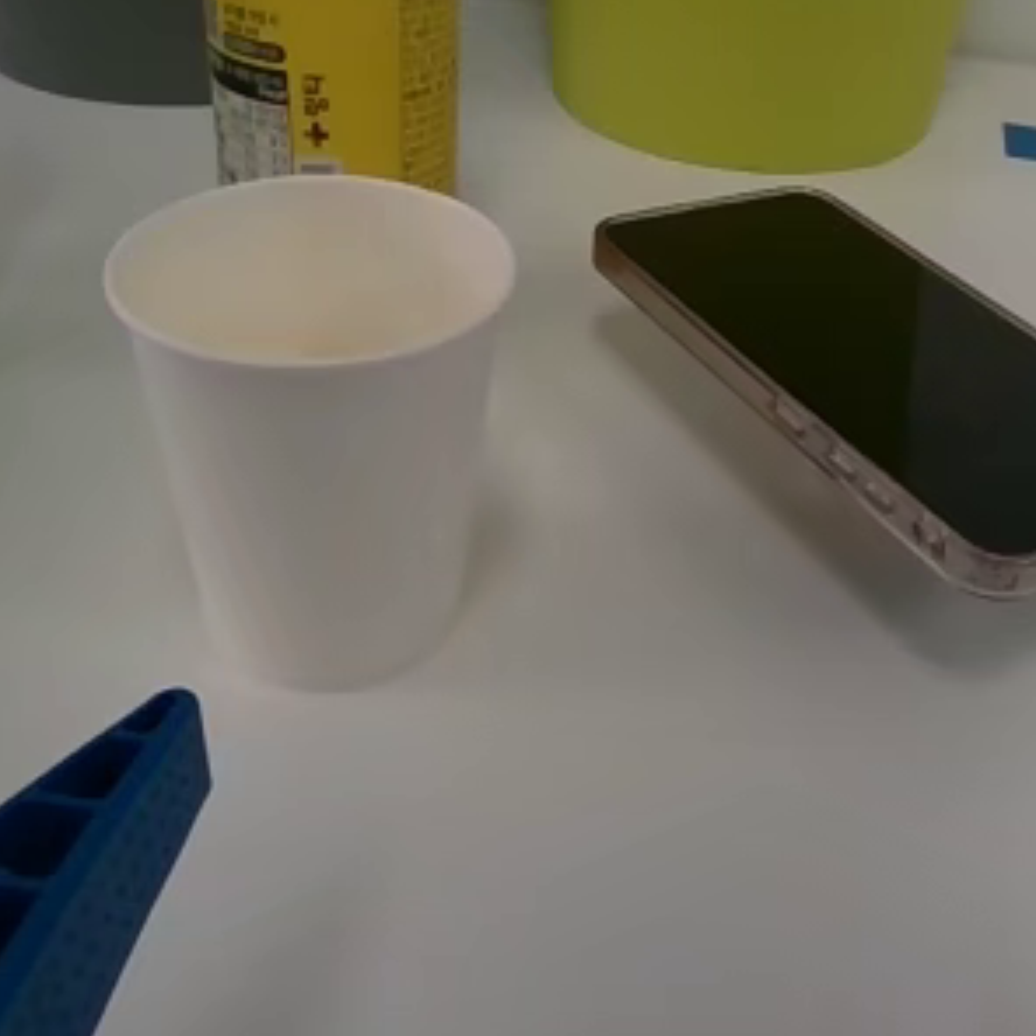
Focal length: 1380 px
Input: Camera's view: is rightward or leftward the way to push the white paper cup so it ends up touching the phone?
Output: rightward
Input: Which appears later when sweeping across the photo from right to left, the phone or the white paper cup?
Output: the white paper cup
